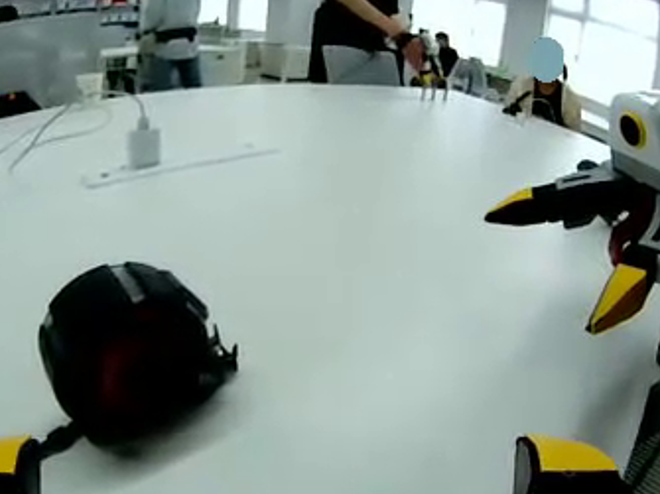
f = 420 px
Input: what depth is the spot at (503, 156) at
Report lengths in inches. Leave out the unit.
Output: 34.8
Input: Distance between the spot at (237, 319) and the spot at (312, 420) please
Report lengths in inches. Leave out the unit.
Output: 3.9
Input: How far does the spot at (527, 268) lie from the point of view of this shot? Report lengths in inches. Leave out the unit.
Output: 16.7
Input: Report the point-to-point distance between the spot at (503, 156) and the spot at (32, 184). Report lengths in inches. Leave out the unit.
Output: 36.0
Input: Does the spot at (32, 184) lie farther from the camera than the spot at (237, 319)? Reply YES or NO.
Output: YES.
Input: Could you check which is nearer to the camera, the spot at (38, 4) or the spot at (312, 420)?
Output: spot at (312, 420)
